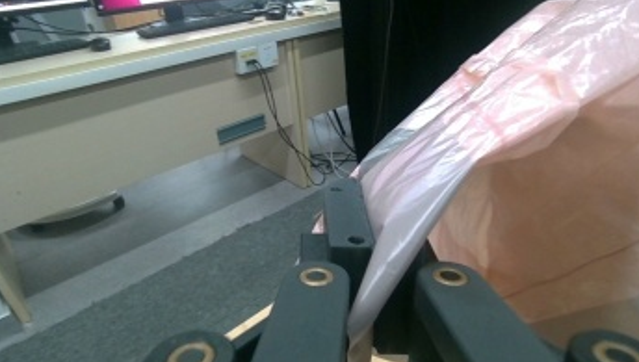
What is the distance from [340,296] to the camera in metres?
0.065

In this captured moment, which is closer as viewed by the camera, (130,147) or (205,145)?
(130,147)

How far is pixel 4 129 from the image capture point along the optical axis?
1065mm

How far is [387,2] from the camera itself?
1352 mm

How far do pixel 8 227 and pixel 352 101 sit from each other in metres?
1.192

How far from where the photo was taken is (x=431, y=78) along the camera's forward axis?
149.8cm

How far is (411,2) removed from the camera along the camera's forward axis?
1.402 metres

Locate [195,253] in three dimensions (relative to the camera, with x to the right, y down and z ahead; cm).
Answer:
(-46.2, 27.2, 149.9)

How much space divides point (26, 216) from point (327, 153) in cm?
133.8

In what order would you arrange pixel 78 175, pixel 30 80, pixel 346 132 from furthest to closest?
pixel 346 132 > pixel 78 175 > pixel 30 80

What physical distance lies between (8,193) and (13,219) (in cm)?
8.6

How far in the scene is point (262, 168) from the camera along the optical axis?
6.807 ft

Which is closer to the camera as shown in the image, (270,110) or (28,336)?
(28,336)

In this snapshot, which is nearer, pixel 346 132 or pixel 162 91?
pixel 162 91

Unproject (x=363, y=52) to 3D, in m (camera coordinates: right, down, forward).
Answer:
(0.159, -0.466, 1.475)

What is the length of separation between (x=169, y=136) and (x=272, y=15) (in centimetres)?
64.6

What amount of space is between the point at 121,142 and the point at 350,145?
120.2 centimetres

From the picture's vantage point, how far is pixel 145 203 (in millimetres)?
1846

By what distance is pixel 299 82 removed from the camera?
1639 millimetres

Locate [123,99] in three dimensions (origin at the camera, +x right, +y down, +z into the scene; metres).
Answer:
(-0.603, -0.252, 1.233)

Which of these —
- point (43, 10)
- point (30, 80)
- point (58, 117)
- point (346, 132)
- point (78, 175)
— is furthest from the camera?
point (346, 132)

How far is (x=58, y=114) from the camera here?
3.727 ft

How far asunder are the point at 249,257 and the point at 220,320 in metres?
0.292
